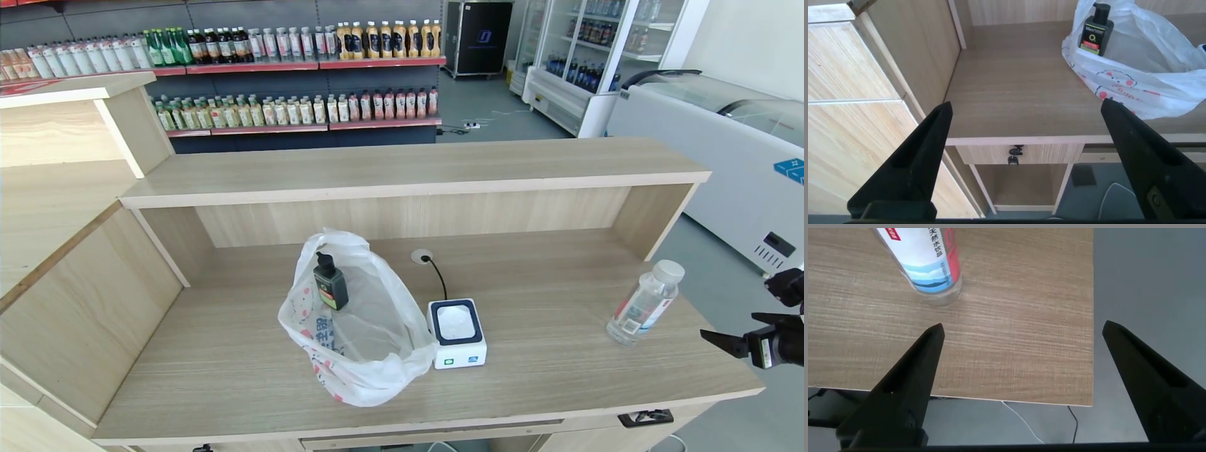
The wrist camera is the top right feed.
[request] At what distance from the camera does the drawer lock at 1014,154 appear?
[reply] The camera depth at the drawer lock at 1014,154 is 44.8 cm.
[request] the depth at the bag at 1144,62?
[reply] In camera coordinates, the bag at 1144,62 has a depth of 50.0 cm.
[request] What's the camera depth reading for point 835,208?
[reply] The camera sees point 835,208 at a depth of 82.7 cm.
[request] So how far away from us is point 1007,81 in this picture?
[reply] The image puts point 1007,81 at a depth of 50.9 cm.
